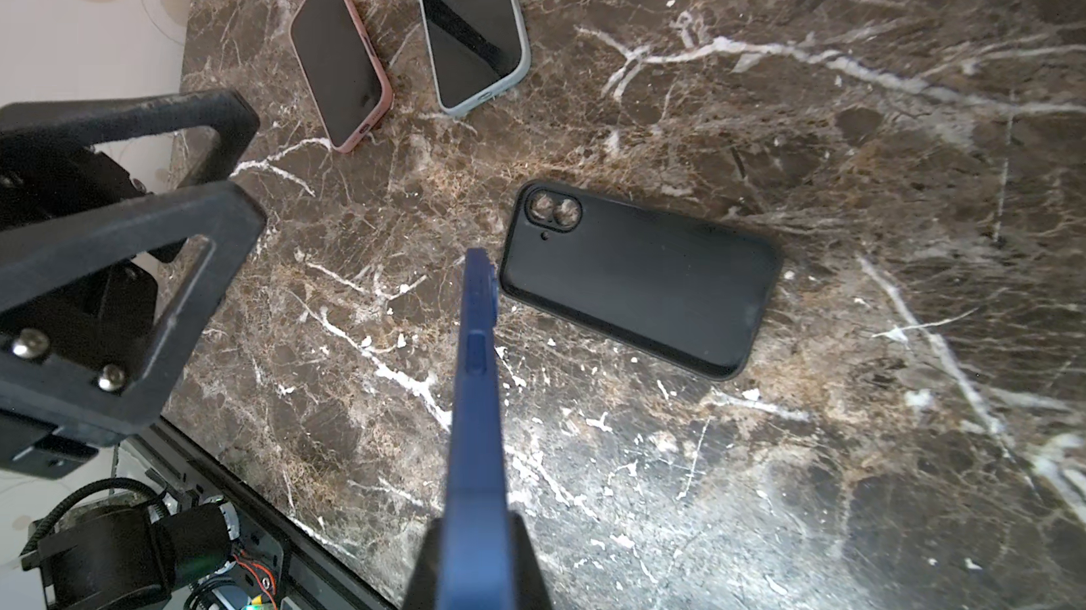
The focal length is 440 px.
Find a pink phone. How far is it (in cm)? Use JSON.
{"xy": [342, 60], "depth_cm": 38.5}
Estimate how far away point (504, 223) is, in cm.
30.4
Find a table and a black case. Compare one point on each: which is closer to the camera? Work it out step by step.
Table: pixel (837, 512), depth ≈ 20.3 cm
Black case: pixel (640, 279), depth ≈ 25.2 cm
Depths: 20.3 < 25.2
Answer: table
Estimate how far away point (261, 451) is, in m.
0.449
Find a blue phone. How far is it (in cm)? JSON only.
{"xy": [475, 375], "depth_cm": 8.6}
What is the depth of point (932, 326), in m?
0.188
